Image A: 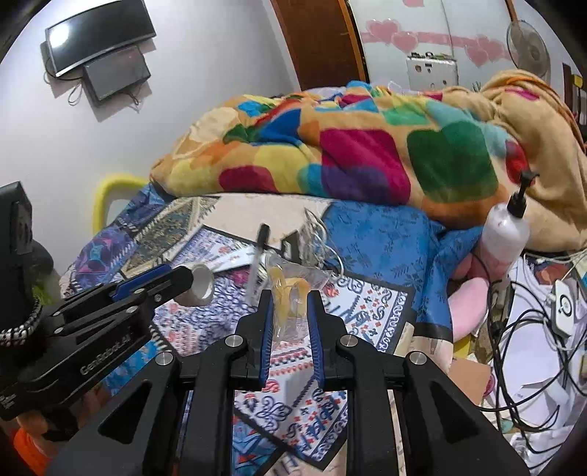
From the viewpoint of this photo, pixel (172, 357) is 64mm away.
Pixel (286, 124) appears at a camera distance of 452mm.
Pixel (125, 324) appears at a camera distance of 80mm.
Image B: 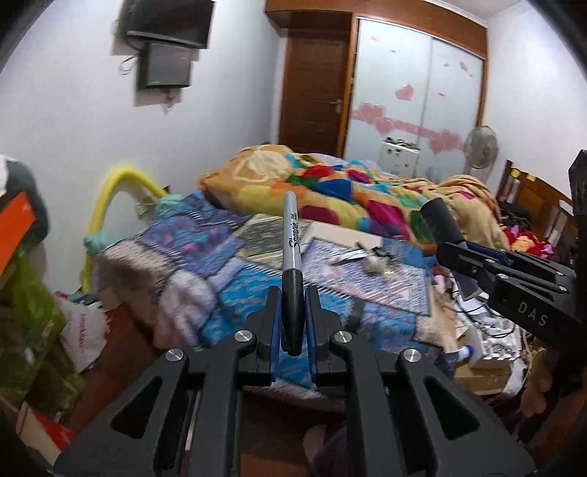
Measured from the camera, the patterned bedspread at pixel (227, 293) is 427mm away.
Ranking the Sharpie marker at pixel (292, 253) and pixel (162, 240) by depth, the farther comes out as pixel (162, 240).
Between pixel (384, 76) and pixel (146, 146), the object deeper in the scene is pixel (384, 76).
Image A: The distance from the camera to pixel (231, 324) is 220mm.
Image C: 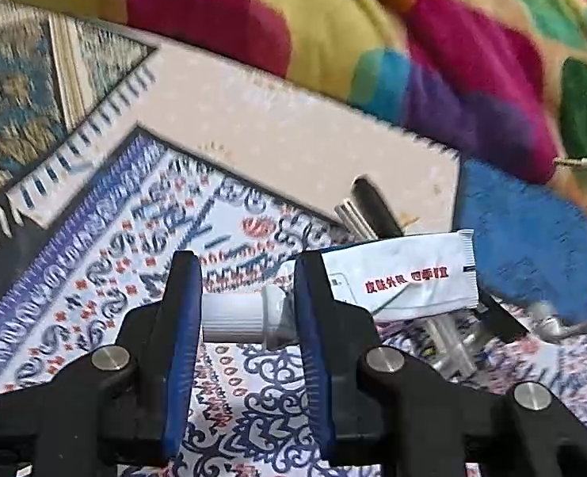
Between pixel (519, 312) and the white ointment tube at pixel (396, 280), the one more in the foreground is the white ointment tube at pixel (396, 280).
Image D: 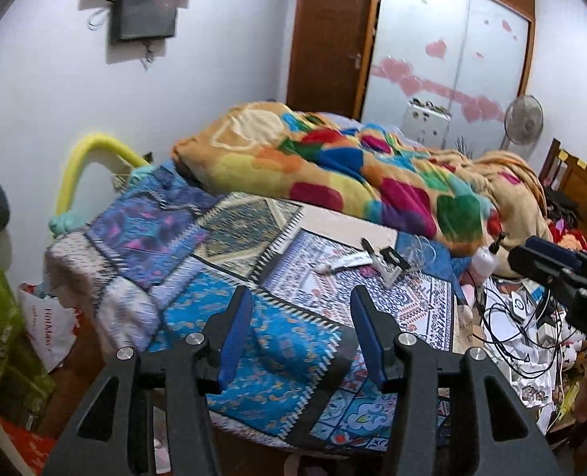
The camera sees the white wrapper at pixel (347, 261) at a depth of 427mm.
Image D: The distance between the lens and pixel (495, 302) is 463mm.
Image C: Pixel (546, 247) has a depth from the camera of 302mm.
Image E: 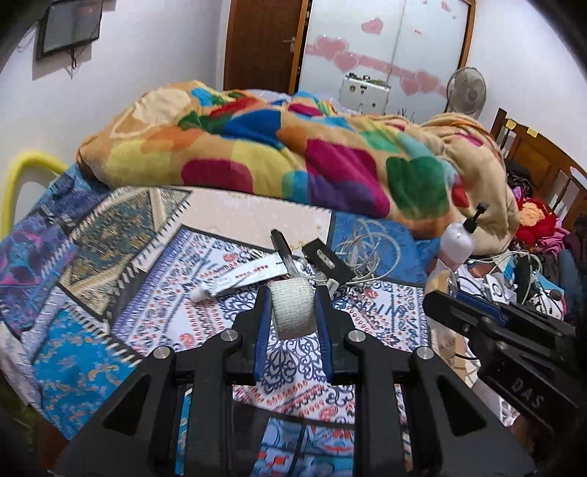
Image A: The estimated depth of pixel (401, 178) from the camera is 289mm.
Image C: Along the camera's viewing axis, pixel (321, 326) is 95mm out.
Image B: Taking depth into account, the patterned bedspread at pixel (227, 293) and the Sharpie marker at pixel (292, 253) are 330mm apart.
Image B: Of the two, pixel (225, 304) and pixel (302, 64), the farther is pixel (302, 64).
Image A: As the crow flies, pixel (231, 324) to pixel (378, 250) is 175mm.
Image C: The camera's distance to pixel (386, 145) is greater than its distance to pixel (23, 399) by 236mm.
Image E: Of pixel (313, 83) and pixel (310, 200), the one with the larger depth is pixel (313, 83).
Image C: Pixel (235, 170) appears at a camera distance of 262mm.
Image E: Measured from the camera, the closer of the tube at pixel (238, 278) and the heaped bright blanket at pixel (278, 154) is the tube.
